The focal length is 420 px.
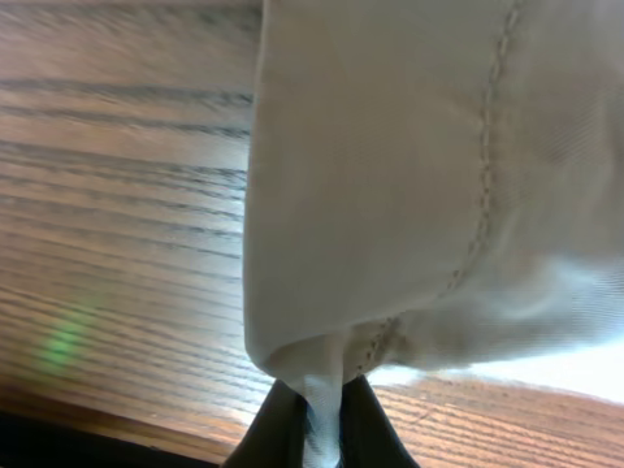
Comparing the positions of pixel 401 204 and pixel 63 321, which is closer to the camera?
pixel 401 204

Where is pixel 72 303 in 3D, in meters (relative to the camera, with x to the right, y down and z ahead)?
(-0.074, 0.021, 0.131)

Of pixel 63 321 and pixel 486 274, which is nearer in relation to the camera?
pixel 486 274

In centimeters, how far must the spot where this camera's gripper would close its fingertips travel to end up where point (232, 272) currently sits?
3.7

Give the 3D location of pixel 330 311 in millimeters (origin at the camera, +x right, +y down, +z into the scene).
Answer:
(4, 17, 95)

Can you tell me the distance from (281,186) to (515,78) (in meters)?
0.046

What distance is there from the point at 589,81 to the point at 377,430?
0.217 feet

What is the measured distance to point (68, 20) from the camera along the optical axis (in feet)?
0.258

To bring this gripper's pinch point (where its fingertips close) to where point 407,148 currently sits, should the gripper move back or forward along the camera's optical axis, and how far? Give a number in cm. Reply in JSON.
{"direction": "back", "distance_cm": 1.7}

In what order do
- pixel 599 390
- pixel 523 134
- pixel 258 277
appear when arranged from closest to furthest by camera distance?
1. pixel 523 134
2. pixel 258 277
3. pixel 599 390

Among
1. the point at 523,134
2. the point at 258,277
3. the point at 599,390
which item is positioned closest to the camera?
the point at 523,134

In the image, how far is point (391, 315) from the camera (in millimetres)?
98

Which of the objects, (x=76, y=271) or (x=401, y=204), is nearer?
(x=401, y=204)

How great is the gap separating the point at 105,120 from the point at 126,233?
0.101ft

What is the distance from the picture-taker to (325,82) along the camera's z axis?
75 millimetres

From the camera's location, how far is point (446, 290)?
0.305 ft

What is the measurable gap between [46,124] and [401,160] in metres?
0.077

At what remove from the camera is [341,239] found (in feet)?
0.291

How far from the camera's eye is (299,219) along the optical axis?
0.088 metres

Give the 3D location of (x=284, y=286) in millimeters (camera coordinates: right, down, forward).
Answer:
(-6, 12, 94)

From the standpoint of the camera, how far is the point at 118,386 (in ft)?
0.515

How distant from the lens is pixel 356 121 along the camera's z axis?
0.077m

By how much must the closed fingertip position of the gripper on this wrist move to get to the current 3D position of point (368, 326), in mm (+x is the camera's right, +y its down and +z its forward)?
(12, -12, 4)

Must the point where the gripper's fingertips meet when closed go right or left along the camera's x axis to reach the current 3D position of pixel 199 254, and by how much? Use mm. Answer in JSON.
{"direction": "left", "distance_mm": 31}

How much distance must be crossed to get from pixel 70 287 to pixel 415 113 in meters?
0.110

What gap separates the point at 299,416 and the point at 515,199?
0.184 feet

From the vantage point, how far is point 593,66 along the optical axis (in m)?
0.067
